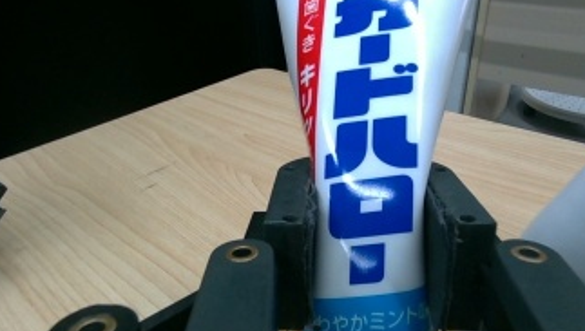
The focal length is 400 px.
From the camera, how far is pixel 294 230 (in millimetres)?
75

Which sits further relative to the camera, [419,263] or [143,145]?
[143,145]

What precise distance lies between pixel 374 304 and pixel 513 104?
202.8 cm

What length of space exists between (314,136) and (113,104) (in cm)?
128.7

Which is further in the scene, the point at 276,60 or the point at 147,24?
the point at 276,60

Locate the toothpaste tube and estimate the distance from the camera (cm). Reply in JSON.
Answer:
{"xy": [370, 131], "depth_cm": 8.8}

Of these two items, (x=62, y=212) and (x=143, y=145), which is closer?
(x=62, y=212)

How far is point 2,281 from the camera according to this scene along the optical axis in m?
0.27

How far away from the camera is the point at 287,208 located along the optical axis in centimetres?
8.0

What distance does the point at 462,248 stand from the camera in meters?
0.07

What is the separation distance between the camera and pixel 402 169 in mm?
85

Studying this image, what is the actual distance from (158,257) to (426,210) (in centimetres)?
23.1

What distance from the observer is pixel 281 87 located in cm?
54.5

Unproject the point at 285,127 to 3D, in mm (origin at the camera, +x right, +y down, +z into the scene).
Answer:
(-7, -42, 434)

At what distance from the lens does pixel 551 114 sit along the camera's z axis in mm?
1597

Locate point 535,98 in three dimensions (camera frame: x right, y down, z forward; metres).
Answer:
(1.072, -0.296, 1.643)

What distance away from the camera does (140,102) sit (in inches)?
51.76

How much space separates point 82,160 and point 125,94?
94.1 cm
